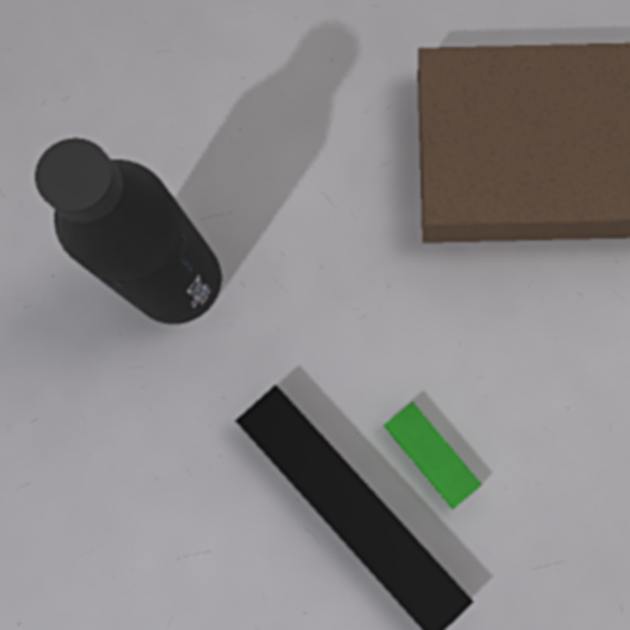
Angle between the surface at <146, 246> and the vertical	23 degrees
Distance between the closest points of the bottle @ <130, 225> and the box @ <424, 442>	119 millimetres
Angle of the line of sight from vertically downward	15 degrees
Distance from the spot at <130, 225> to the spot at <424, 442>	187 millimetres
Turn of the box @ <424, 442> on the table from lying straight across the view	52 degrees
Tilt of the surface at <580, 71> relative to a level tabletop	0 degrees
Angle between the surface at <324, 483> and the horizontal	0 degrees
